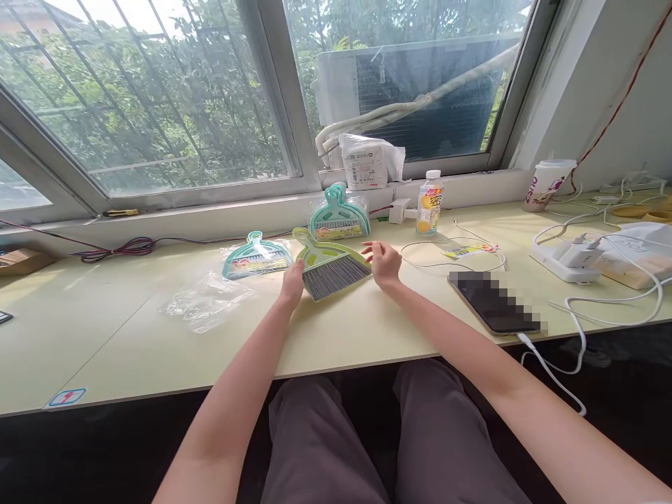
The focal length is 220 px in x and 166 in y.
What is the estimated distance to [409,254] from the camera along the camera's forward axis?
1.815 feet

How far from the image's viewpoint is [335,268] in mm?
464

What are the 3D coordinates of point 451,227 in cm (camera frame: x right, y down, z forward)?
(35.4, -9.9, 67.1)

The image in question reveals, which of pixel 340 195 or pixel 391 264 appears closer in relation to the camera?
pixel 391 264

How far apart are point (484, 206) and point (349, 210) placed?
568 mm

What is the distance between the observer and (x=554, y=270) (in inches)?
17.14

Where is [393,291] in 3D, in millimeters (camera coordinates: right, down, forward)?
(98, 88, 372)

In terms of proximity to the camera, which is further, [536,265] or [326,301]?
[536,265]

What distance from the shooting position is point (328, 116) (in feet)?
2.67

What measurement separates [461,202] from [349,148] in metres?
0.48

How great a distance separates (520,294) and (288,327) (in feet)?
1.41

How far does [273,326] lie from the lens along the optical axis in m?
0.34

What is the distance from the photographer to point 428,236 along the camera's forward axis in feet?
2.09

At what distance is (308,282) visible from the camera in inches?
16.94

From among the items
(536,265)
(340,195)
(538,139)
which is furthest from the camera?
(538,139)

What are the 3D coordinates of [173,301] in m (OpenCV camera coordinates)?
(-0.341, 0.138, 0.474)

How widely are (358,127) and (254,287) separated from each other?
0.77 meters

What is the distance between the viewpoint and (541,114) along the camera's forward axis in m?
0.65

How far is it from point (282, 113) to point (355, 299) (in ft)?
2.28

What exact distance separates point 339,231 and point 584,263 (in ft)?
1.74

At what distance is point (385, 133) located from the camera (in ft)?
2.62

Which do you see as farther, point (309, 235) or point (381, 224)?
point (381, 224)

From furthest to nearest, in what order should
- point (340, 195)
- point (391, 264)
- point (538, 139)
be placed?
point (538, 139)
point (340, 195)
point (391, 264)
